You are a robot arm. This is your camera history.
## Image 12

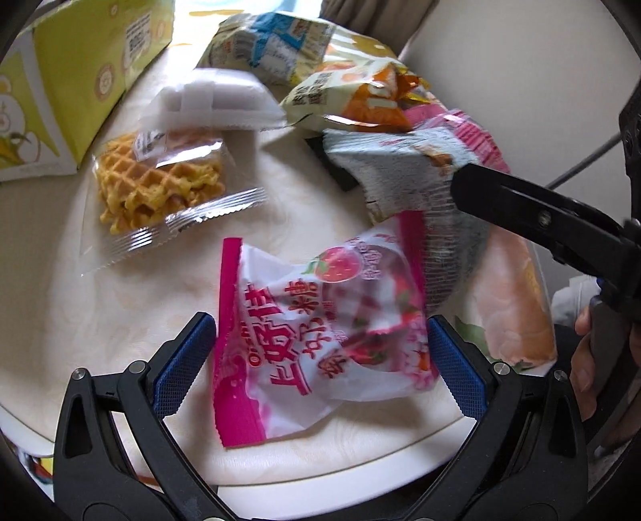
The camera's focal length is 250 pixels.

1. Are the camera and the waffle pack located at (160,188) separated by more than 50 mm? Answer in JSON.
{"answer": true}
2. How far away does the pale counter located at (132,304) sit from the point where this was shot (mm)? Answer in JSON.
{"answer_mm": 97}
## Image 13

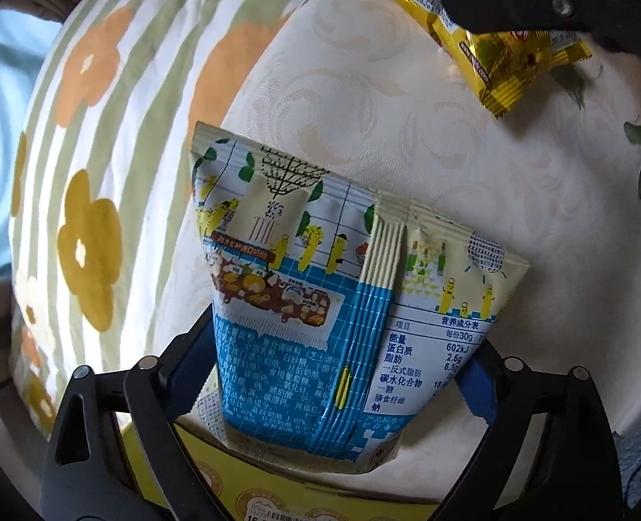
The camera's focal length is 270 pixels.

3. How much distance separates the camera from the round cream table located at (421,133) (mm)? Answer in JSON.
{"answer_mm": 98}
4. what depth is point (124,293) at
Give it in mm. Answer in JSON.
{"answer_mm": 355}
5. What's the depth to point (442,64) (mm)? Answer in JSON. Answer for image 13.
{"answer_mm": 88}
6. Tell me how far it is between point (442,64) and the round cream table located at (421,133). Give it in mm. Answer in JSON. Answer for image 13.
{"answer_mm": 38}
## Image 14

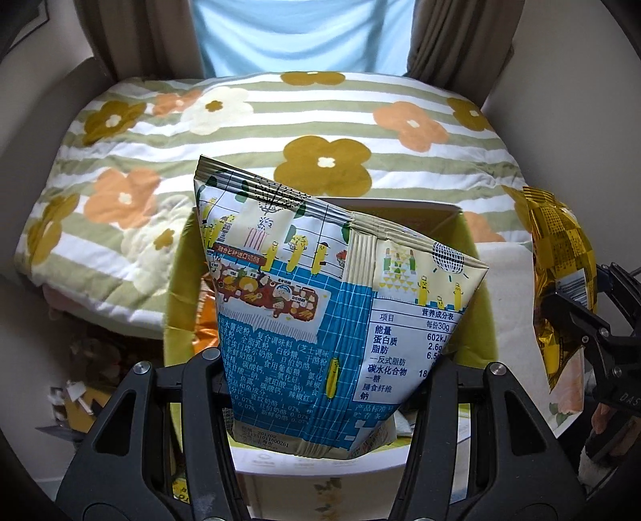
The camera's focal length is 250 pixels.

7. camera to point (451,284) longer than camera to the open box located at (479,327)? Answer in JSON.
{"answer": false}
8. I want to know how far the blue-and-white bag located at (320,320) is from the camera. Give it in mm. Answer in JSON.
{"answer_mm": 68}
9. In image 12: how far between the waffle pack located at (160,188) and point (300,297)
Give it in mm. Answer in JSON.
{"answer_mm": 88}
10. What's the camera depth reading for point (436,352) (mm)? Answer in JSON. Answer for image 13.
{"answer_mm": 69}
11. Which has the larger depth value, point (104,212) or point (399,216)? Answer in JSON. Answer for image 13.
{"answer": "point (104,212)"}
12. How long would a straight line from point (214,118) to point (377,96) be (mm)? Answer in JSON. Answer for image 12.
{"answer_mm": 99}
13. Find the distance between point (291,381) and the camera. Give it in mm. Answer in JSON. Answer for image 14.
{"answer_mm": 65}
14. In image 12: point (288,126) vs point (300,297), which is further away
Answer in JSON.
{"answer": "point (288,126)"}
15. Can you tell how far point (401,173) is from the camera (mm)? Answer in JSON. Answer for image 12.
{"answer_mm": 106}
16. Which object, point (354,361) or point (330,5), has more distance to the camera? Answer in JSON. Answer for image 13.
{"answer": "point (330,5)"}
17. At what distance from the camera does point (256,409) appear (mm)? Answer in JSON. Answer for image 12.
{"answer_mm": 89}
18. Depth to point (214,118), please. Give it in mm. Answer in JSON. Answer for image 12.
{"answer_mm": 116}
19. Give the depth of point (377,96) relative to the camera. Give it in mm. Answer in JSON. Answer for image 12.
{"answer_mm": 132}
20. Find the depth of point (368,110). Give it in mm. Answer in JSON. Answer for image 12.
{"answer_mm": 136}
